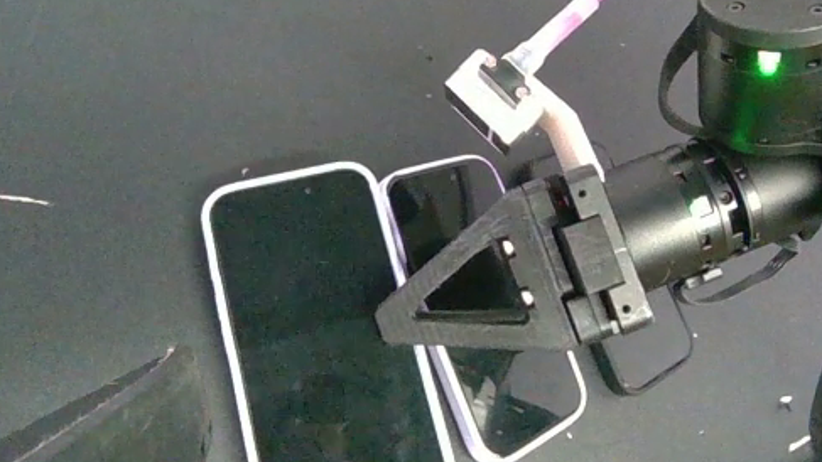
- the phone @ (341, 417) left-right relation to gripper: left
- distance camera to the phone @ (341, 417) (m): 0.276
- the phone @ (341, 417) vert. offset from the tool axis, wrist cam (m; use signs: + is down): 0.143
